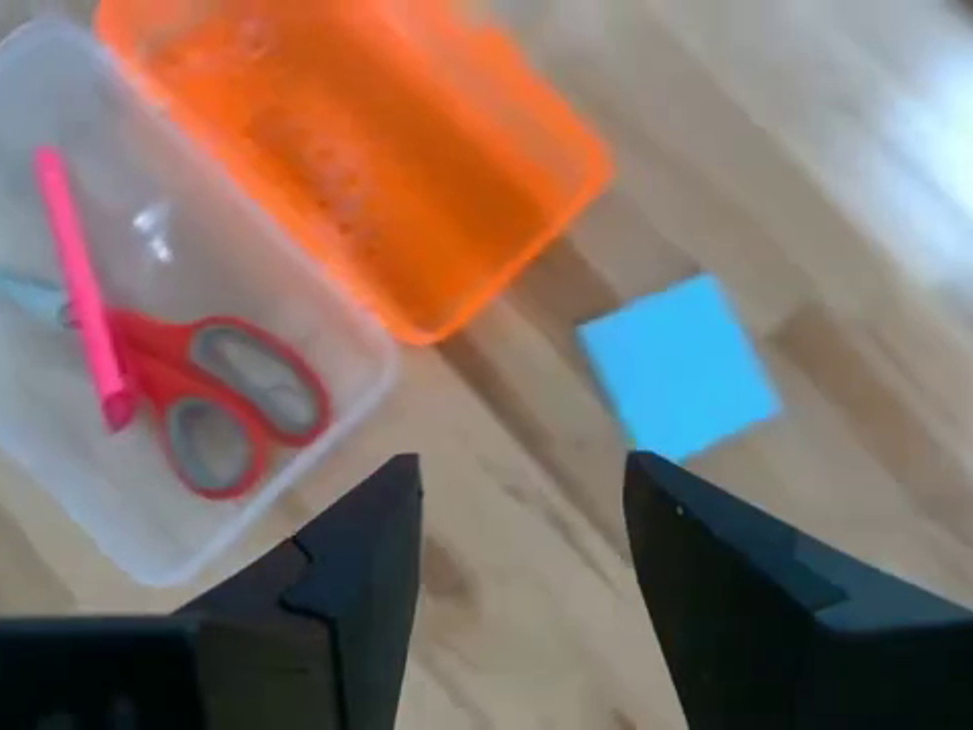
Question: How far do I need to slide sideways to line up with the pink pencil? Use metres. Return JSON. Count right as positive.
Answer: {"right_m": -0.175}

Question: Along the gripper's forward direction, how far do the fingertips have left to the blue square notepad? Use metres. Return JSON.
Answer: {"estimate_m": 0.203}

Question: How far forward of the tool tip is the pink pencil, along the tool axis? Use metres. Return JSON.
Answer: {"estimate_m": 0.173}

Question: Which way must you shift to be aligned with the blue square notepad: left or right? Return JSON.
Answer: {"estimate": "right"}

